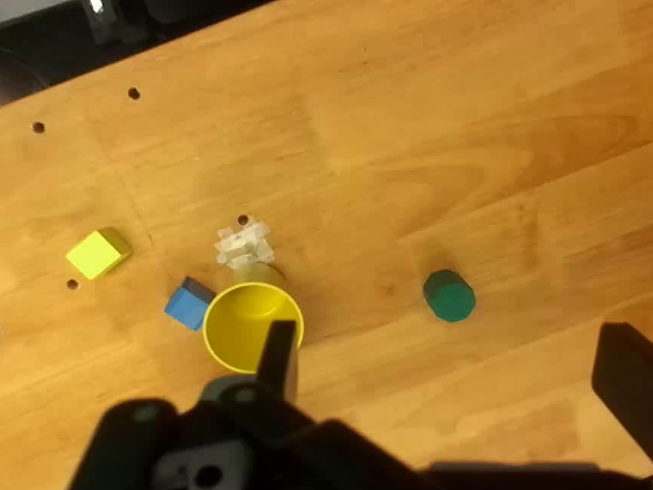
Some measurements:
> Ignore everything else; how wide is the yellow block at <96, 254> in inches? Answer in a sentence.
The yellow block at <96, 254> has a width of 1.7 inches.
> Let's figure out how wide the green block at <449, 296> is. Measure in inches. Answer in a sentence.
The span of the green block at <449, 296> from edge to edge is 1.5 inches.
> How far apart, point to point, are the yellow block at <96, 254> and the yellow cup at <238, 331> in inches? Answer in a sentence.
The distance separating the yellow block at <96, 254> and the yellow cup is roughly 5.2 inches.
